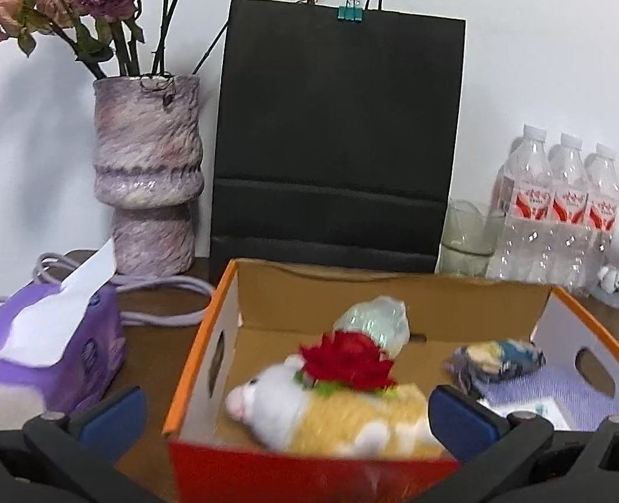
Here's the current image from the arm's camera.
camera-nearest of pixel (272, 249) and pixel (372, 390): Pixel (372, 390).
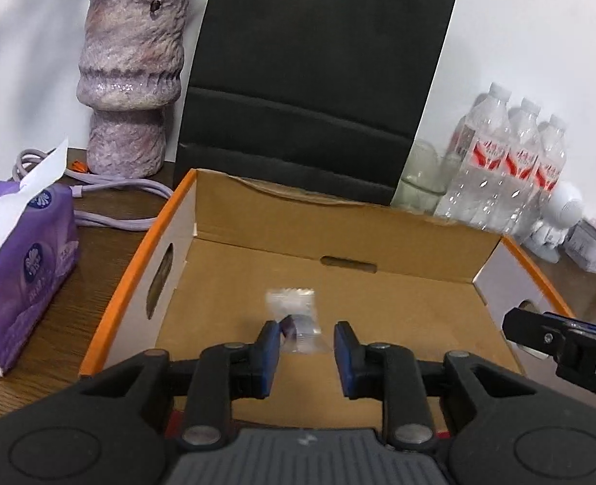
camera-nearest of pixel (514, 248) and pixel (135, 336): Pixel (135, 336).
